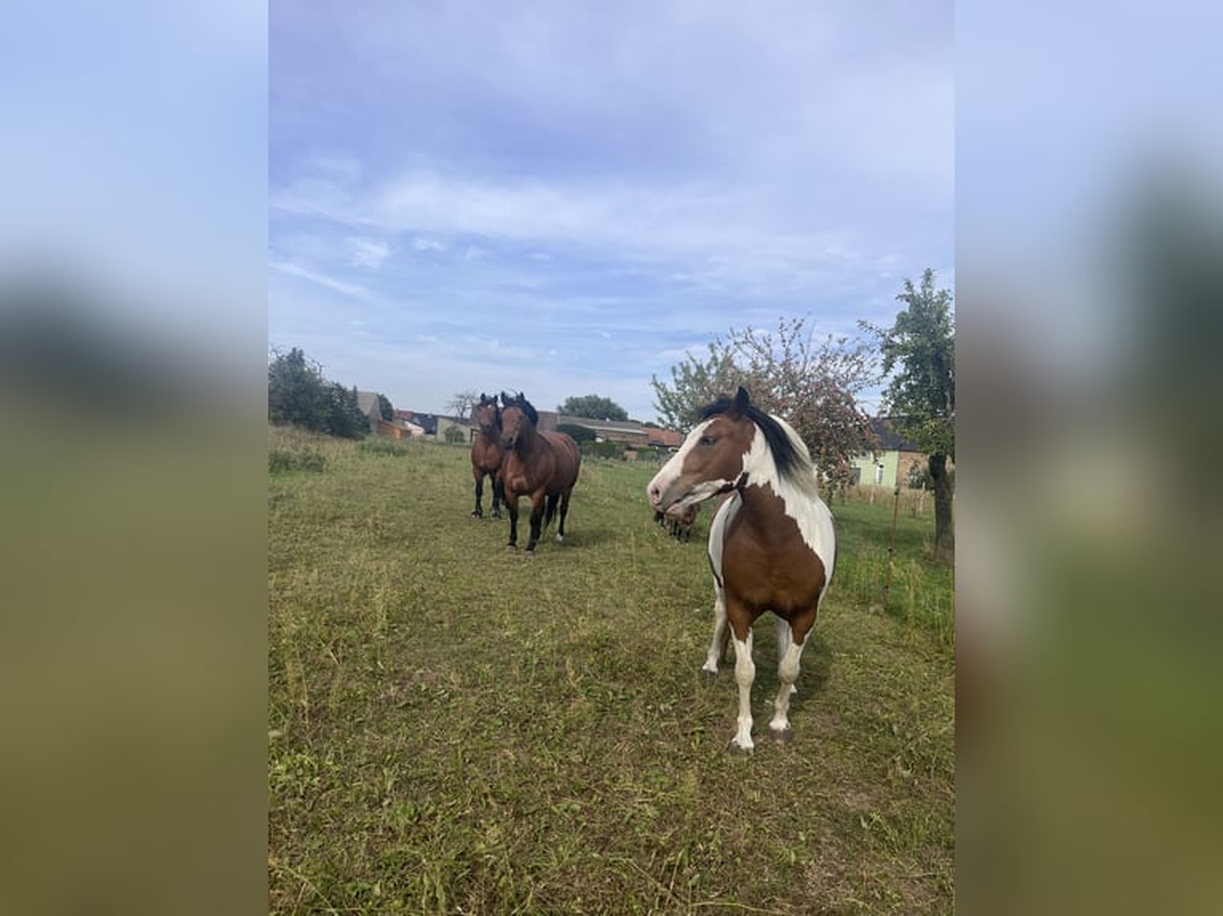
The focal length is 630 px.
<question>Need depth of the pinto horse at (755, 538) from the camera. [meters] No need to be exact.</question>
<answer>about 3.6 m</answer>
